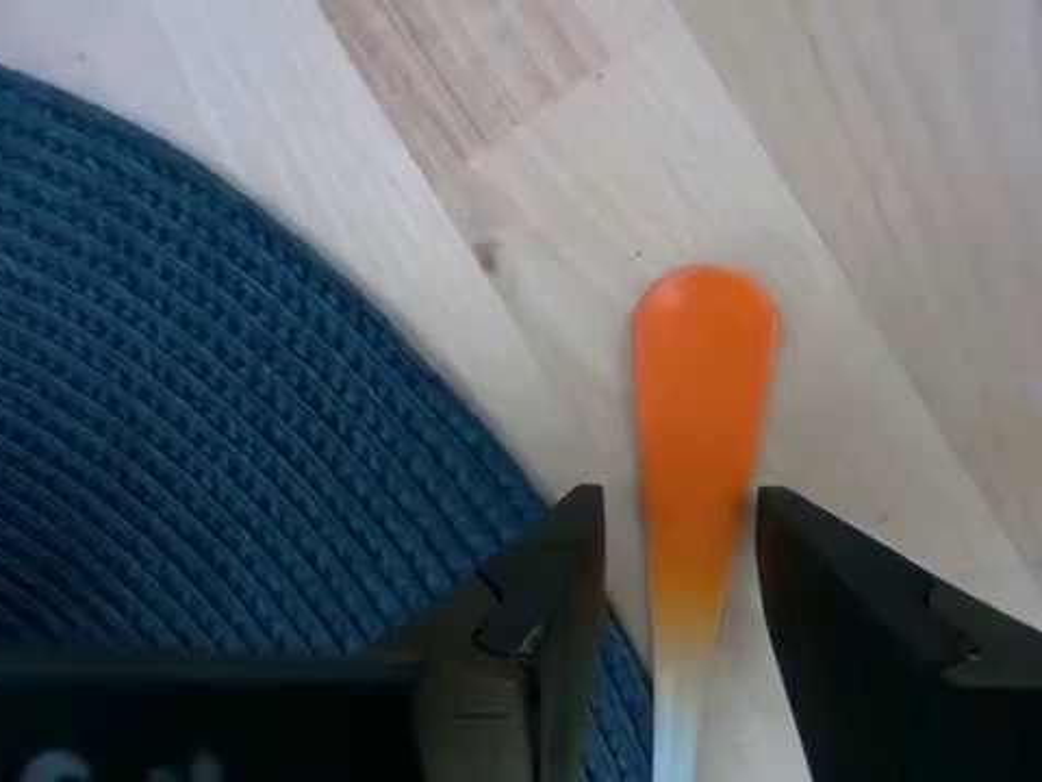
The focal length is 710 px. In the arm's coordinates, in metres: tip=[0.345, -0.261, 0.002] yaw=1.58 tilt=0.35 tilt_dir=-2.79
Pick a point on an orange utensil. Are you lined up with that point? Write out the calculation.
Orange utensil: pixel (702, 392)
Going straight down, the gripper lands at: (666, 509)
Offset right in the picture ≈ 0.006 m
Offset up in the picture ≈ 0.019 m
Picture right, in the arm's axes = (cos(yaw), sin(yaw)) = (cos(1.58), sin(1.58)) = (-0.009, 1.000)
Picture up, in the arm's axes = (-sin(yaw), cos(yaw)) = (-1.000, -0.009)
Move = offset right × picture right + offset up × picture up = 0.006 × (-0.009, 1.000) + 0.019 × (-1.000, -0.009) = (-0.019, 0.006) m
New position = tip + move = (0.345, -0.261) + (-0.019, 0.006) = (0.326, -0.255) m
Distance to move = √((-0.019)² + 0.006²) = 0.01992 m
Lined up (within 0.02 m)? 0.01992 < 0.02, so yes
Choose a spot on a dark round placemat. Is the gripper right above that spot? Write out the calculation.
Dark round placemat: pixel (116, 435)
Going straight down, the gripper lands at: (666, 509)
Offset right in the picture ≈ -0.102 m
Offset up in the picture ≈ 0.012 m
Picture right, in the arm's axes = (cos(yaw), sin(yaw)) = (cos(1.58), sin(1.58)) = (-0.009, 1.000)
Picture up, in the arm's axes = (-sin(yaw), cos(yaw)) = (-1.000, -0.009)
Move = offset right × picture right + offset up × picture up = -0.102 × (-0.009, 1.000) + 0.012 × (-1.000, -0.009) = (-0.011, -0.102) m
New position = tip + move = (0.345, -0.261) + (-0.011, -0.102) = (0.334, -0.363) m
Distance to move = √((-0.011)² + (-0.102)²) = 0.103 m
Lined up (within 0.02 m)? 0.103 ≥ 0.02, so no
